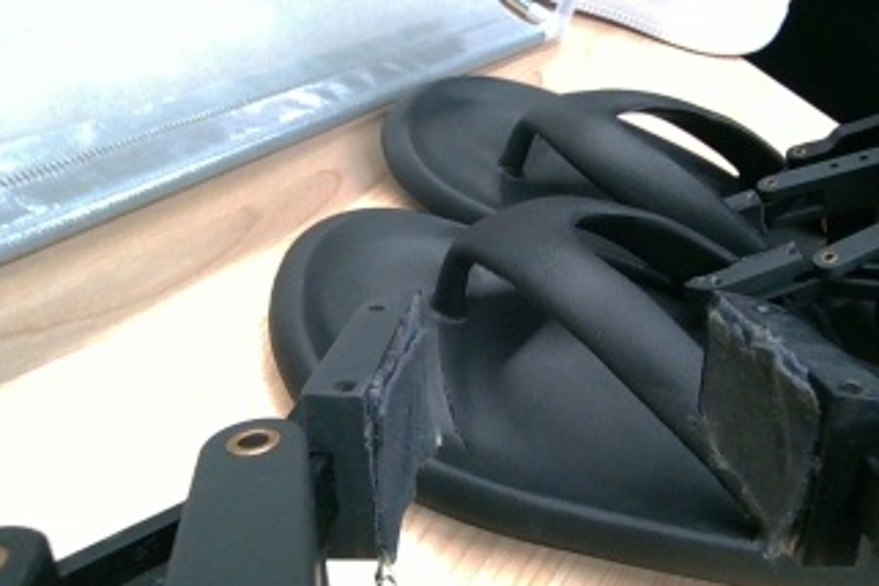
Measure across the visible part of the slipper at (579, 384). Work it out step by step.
Real size ≈ 11.3 cm
Endpoints: (546, 543), (618, 205)
Size in pixels = √((618 - 546)² + (543 - 205)²) = 346 px
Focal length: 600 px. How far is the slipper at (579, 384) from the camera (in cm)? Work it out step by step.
Depth = focal length · real size / size in pixels = 600 · 11.3 / 346 = 19.6 cm
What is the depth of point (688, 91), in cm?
41.7
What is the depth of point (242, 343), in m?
0.194
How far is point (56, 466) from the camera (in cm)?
15.6
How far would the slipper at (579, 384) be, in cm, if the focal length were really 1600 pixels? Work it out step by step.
Depth = focal length · real size / size in pixels = 1600 · 11.3 / 346 = 52.3 cm
